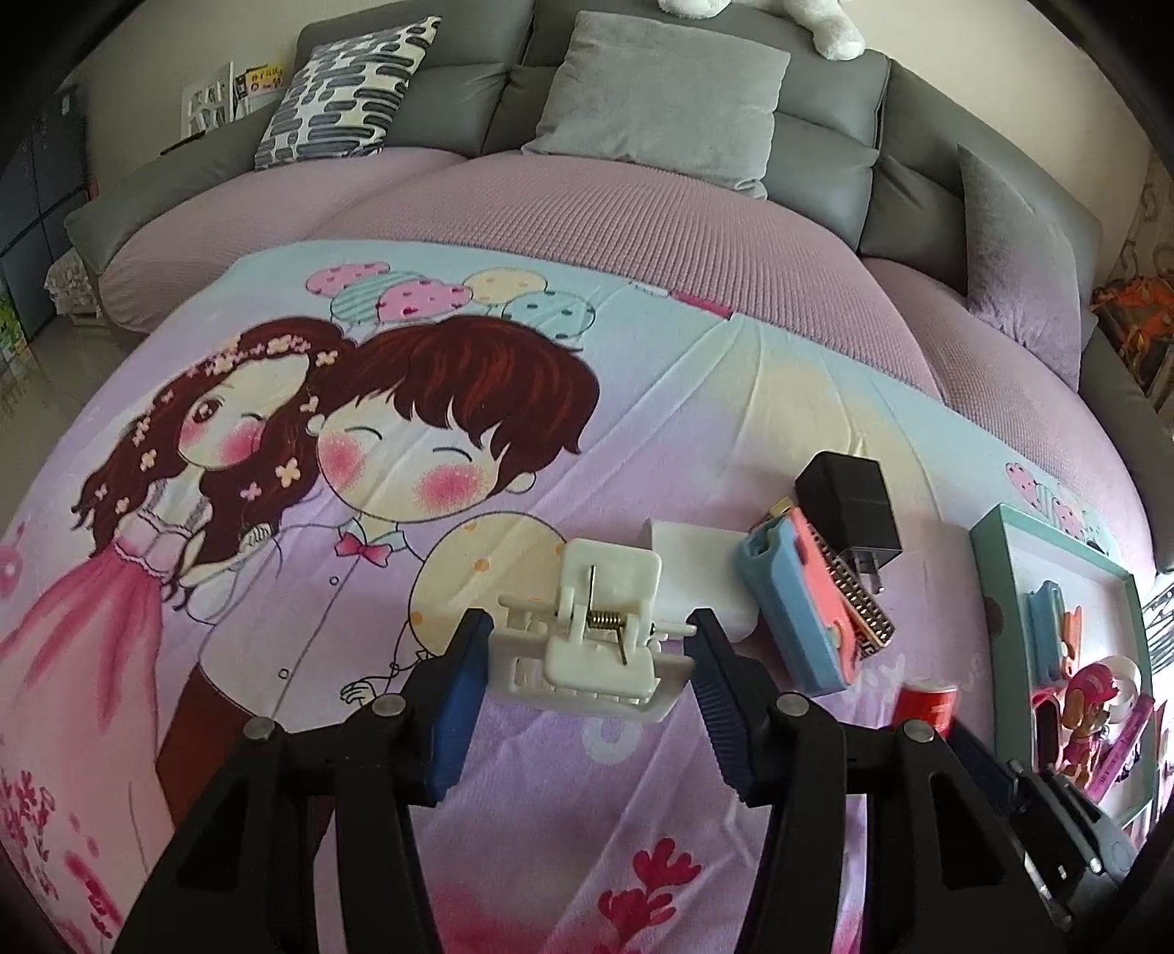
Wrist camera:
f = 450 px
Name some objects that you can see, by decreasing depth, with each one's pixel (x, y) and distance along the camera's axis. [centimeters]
black power adapter: [846, 498]; 18.0 cm
blue plastic clip: [770, 564]; 13.8 cm
red cylindrical object: [931, 701]; 10.7 cm

